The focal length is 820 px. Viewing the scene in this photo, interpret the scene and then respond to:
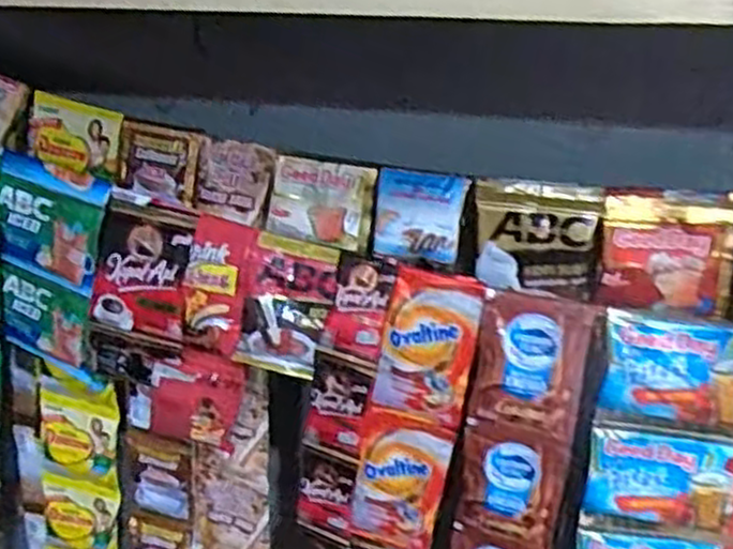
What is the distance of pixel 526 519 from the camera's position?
0.630 metres

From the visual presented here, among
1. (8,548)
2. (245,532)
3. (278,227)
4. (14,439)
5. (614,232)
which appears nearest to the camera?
(614,232)

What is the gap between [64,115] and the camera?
2.173 ft

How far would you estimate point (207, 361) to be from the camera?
2.186 ft

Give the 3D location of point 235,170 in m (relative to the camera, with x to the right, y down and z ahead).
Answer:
(-0.104, -0.082, 0.640)

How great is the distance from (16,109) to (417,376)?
1.301ft

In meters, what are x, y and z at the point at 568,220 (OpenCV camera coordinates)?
(0.142, -0.038, 0.588)

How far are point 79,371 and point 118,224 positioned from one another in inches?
7.04

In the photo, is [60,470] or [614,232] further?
[60,470]

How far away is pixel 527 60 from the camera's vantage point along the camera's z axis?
0.658 m

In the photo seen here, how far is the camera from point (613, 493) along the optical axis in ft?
2.000

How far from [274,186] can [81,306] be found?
20.7 centimetres

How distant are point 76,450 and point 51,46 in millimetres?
401

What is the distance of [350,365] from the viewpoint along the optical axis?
2.022ft

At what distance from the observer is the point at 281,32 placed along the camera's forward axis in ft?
1.970

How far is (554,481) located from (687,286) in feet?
0.562

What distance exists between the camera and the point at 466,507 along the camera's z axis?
25.53 inches

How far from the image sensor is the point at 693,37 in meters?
0.651

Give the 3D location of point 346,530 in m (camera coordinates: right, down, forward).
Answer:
(-0.017, 0.212, 0.674)

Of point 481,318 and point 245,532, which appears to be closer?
point 481,318

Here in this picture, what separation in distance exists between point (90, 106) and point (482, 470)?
423 mm

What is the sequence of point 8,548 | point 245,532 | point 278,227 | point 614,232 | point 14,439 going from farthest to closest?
point 8,548, point 14,439, point 245,532, point 278,227, point 614,232
